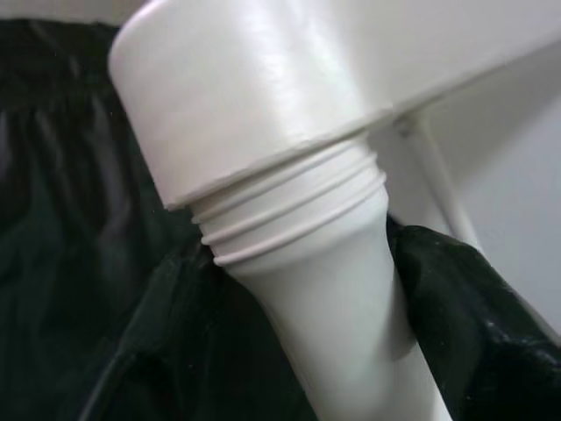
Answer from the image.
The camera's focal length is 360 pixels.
From where this photo was taken, how far away is pixel [337, 304] in millimeters? Tell me briefly.
Answer: From the viewpoint of this photo, pixel [337, 304] is 73 mm away.
From where this photo was taken, how far away is pixel [338, 98] in millimeters? Tell me briefly.
Answer: From the viewpoint of this photo, pixel [338, 98] is 65 mm away.
From where this photo was taken, how far away is pixel [240, 117] in millimeters? Tell me briefly.
Answer: From the viewpoint of this photo, pixel [240, 117] is 63 mm away.
